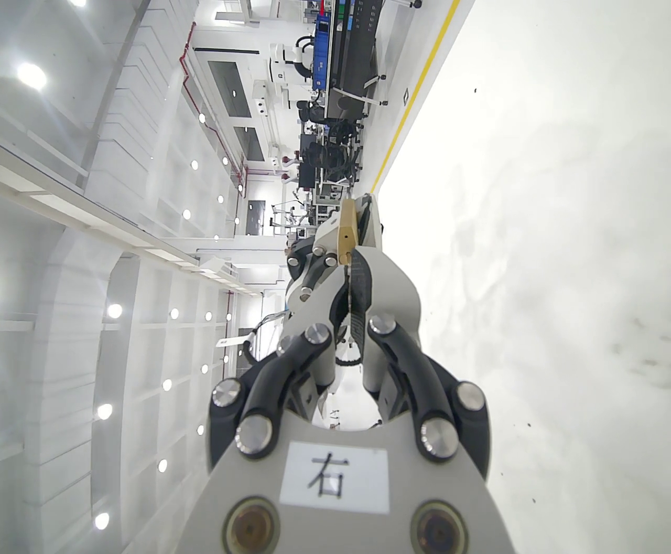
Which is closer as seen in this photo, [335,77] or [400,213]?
[400,213]

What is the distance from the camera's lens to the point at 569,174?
17.7 cm

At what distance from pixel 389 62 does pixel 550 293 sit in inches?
141.46

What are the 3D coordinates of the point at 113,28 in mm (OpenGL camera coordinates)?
(-3193, 3384, -3186)

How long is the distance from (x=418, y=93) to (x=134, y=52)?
4.27 m

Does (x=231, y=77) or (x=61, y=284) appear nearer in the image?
(x=61, y=284)

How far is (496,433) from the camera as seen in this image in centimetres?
25.6

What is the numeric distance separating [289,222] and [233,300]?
252.3cm

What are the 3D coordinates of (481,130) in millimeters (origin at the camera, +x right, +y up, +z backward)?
(165, 147, -272)

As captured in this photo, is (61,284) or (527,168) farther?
(61,284)

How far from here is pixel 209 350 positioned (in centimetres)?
577.8

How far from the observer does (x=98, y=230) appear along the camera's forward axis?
3.12 metres

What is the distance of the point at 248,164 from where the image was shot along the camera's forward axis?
6.72m

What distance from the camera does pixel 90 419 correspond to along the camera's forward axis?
287.9 cm

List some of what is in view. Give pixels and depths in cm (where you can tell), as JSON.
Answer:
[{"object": "thin key", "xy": [349, 297], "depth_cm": 11.4}, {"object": "padlock", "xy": [347, 231]}]

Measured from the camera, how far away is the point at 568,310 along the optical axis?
0.589 ft

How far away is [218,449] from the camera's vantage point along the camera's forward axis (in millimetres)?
63

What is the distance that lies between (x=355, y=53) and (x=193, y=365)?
6051 millimetres
